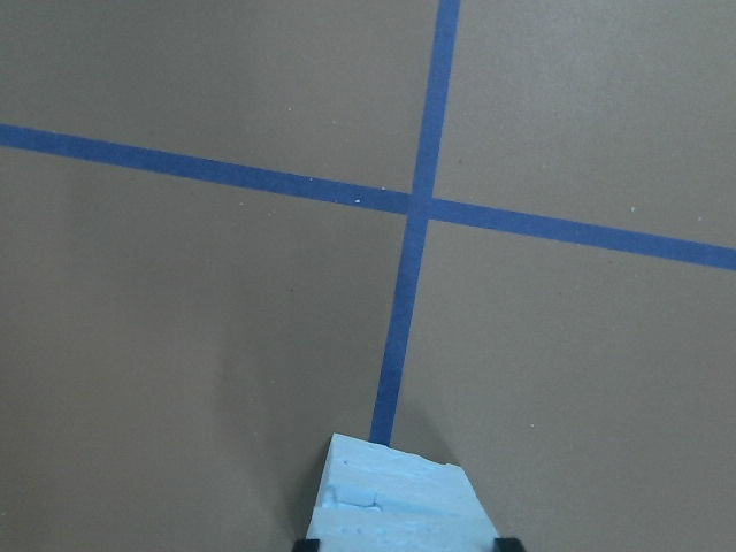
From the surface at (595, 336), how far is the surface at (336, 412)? 12.5 centimetres.
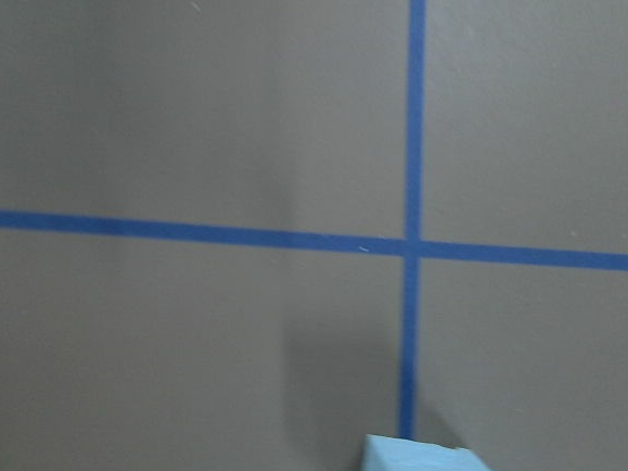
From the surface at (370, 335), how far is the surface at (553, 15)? 22.2 centimetres.
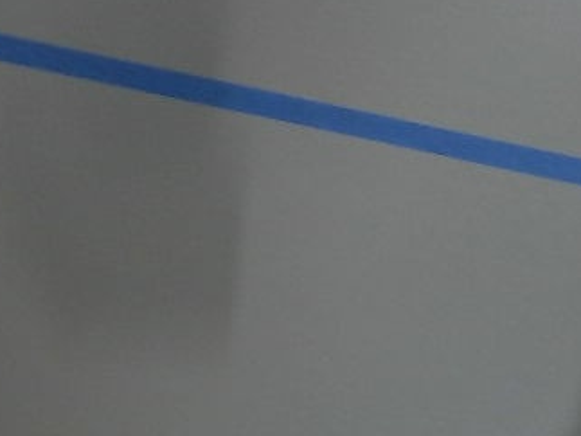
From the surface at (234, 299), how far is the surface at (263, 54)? 9.0 centimetres.
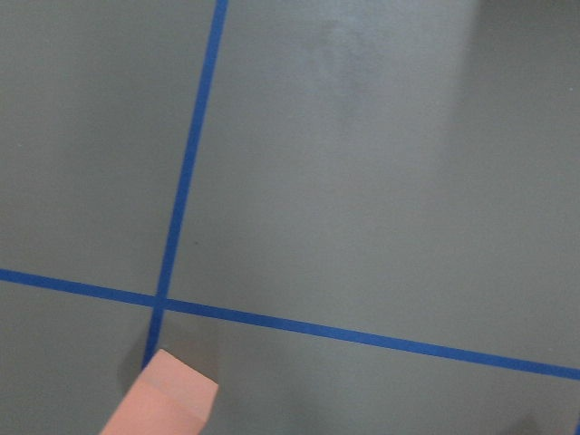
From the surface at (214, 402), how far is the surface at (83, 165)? 23.8 centimetres.
